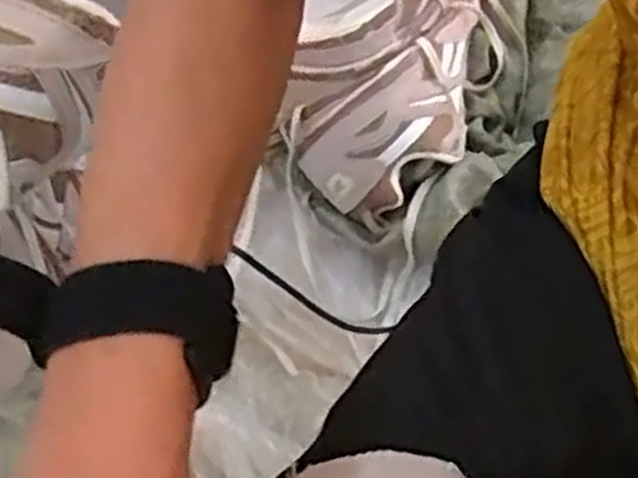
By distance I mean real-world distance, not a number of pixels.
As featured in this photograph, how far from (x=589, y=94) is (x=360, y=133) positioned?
0.333m

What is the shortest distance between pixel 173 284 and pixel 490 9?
60.9cm

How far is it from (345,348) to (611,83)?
39.3 centimetres

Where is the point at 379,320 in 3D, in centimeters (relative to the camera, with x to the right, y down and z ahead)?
(5.0, 6.4, 70.3)

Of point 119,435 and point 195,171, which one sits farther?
point 195,171

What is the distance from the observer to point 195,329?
0.906 ft

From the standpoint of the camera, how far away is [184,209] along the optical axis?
265 millimetres

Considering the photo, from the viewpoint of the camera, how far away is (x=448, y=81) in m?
0.707

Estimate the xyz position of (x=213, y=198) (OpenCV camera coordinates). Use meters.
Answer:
(-0.032, -0.013, 0.271)

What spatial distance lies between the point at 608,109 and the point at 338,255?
1.436ft

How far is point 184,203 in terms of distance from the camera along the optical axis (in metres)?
0.266

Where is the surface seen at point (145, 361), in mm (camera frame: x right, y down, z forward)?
(-47, 33, 250)

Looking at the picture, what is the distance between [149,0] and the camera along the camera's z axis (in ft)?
0.919

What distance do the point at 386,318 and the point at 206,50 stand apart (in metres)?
0.454

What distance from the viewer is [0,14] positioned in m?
0.382

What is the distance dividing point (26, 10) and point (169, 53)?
147mm

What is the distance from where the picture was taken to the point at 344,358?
0.694m

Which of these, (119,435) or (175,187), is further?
(175,187)

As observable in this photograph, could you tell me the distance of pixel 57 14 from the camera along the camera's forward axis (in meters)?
0.394

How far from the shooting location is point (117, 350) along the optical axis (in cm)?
25.0
